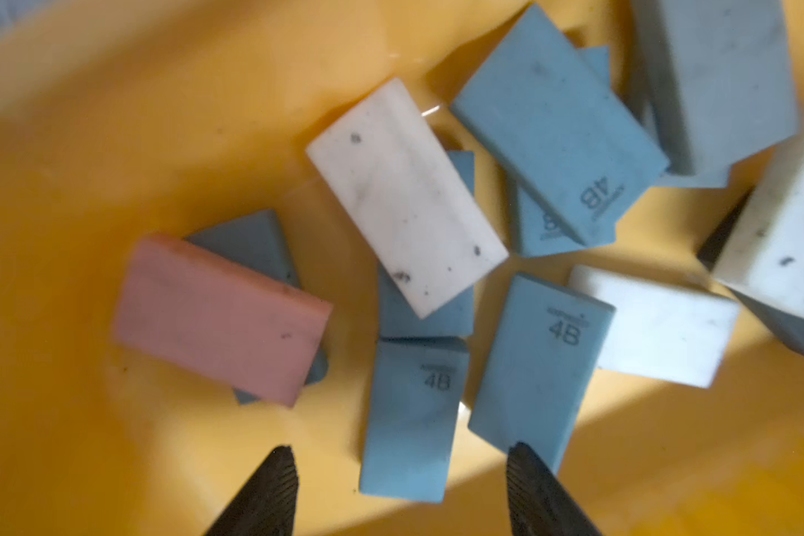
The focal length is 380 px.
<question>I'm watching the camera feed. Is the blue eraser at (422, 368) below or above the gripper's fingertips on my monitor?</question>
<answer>Above.</answer>
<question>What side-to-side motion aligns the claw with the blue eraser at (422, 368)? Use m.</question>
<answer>0.005 meters right.</answer>
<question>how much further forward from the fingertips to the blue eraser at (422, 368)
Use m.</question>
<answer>0.012 meters.</answer>
